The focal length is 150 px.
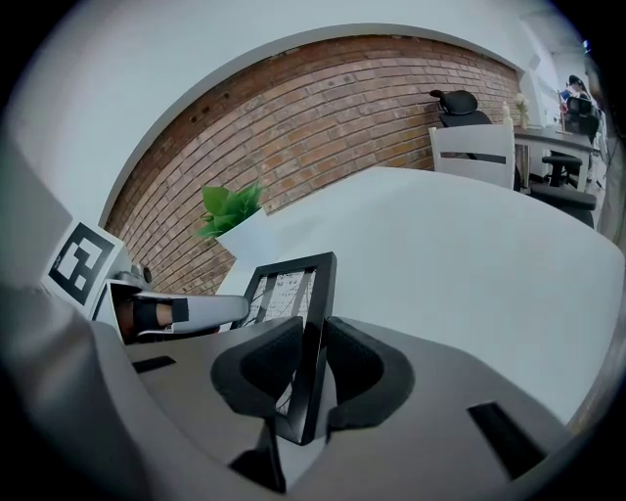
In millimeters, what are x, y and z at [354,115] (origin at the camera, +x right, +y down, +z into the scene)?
(186, -605, 542)

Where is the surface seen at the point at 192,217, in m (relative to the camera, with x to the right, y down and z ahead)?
(-0.685, -0.161, 0.684)

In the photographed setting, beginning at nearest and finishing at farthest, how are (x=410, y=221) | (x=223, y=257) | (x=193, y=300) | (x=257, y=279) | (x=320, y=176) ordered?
1. (x=193, y=300)
2. (x=257, y=279)
3. (x=410, y=221)
4. (x=320, y=176)
5. (x=223, y=257)

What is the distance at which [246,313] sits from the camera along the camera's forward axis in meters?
0.137

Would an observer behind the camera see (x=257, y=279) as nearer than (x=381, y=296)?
No

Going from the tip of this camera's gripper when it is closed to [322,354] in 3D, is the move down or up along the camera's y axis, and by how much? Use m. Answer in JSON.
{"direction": "down", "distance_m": 0.033}

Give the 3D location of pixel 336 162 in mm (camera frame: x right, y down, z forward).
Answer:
(106, -395, 641)

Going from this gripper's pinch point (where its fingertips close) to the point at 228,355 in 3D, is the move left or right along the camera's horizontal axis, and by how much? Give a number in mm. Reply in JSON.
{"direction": "left", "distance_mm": 32}

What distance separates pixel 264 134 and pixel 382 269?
28.70 inches

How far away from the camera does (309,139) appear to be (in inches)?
23.00

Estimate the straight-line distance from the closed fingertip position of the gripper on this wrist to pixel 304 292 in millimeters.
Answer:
27

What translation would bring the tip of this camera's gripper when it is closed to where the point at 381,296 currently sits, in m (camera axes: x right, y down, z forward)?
(0.070, -0.006, 0.020)

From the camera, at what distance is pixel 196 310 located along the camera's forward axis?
0.096 metres

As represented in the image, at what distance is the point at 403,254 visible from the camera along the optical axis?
0.154 meters

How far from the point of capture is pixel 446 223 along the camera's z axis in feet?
0.506

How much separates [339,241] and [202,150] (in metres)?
0.800

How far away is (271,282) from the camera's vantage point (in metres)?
0.152

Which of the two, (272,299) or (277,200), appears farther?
(277,200)

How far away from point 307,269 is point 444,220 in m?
0.192

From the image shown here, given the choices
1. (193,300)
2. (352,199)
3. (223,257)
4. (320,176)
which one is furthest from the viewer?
(223,257)

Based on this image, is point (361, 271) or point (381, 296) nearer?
point (381, 296)

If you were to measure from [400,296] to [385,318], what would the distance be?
25 millimetres

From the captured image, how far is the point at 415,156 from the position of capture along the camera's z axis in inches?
24.99

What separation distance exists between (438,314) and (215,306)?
0.183 meters

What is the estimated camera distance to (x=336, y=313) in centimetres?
13.4

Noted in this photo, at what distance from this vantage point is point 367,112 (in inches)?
21.00

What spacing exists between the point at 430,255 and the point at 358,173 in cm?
63.5
